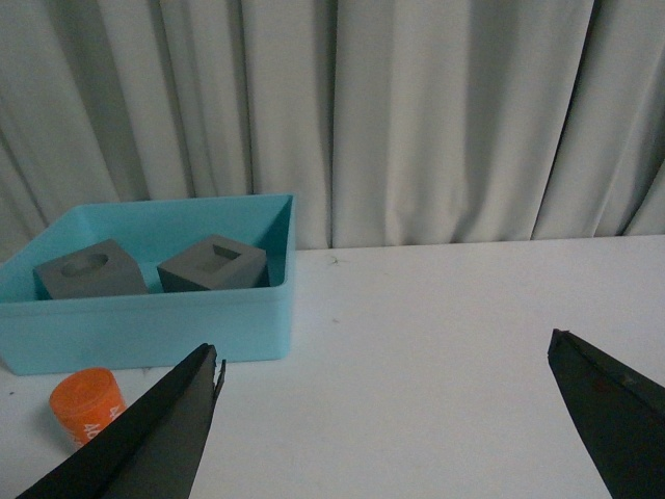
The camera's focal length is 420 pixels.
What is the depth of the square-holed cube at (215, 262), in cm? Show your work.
Physical size ≈ 12.1 cm
Endpoints: (159, 265), (266, 260)
Apparent size = √((266 − 159)² + (265 − 260)²) = 107 px
Distance = focal length × physical size / apparent size = 420 × 12.1 / 107 = 47.5 cm
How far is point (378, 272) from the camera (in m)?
0.592
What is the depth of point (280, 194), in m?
0.585
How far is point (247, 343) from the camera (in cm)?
43.1
